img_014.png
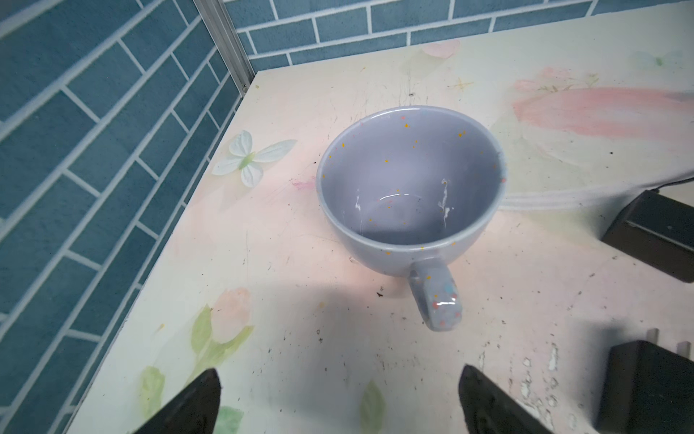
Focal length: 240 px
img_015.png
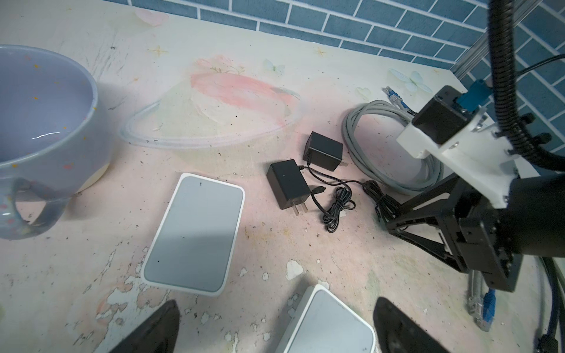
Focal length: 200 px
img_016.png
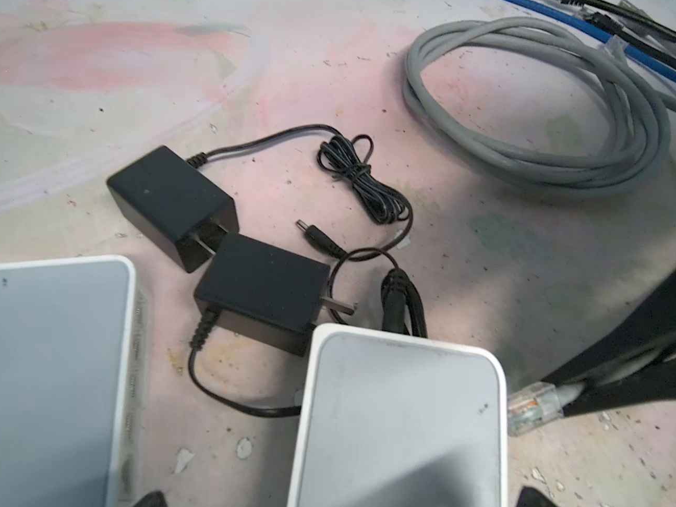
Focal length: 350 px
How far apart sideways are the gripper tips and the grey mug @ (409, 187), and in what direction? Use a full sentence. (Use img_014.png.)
Measured left/right from the fingertips, the grey mug @ (409, 187) sits 2.7 inches to the right.
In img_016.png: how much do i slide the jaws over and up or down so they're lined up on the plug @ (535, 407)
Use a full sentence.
Centering the claw on the plug @ (535, 407) means moving it 2.8 inches to the right and 0.0 inches up.
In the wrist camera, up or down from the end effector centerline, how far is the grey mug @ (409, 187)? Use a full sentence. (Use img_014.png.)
In the end effector frame, the vertical misalignment between the approach axis and the grey mug @ (409, 187) is 1.0 inches up.
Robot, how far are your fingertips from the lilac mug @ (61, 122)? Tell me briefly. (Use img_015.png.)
Distance from the fingertips to the lilac mug @ (61, 122): 10.8 inches.
